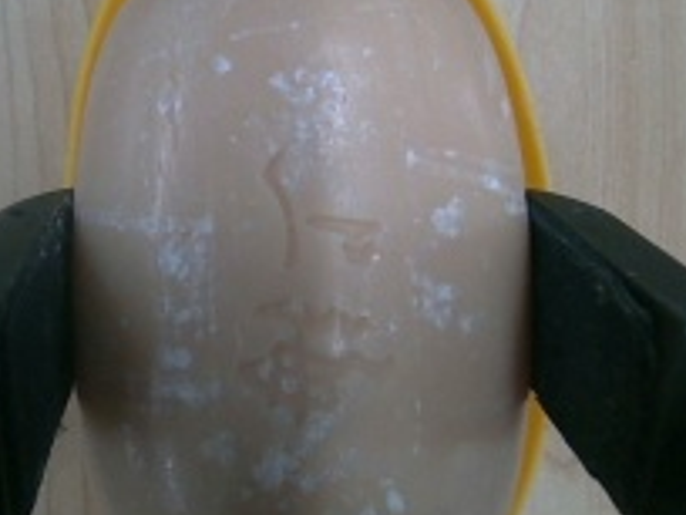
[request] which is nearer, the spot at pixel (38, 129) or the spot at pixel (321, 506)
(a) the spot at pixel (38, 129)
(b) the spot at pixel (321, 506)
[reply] (b)
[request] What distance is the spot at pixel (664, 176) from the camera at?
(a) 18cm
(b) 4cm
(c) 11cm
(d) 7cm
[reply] (a)
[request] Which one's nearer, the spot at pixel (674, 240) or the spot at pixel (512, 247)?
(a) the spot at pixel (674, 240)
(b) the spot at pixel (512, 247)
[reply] (b)
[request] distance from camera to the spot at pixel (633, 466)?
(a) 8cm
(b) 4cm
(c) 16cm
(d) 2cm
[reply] (a)
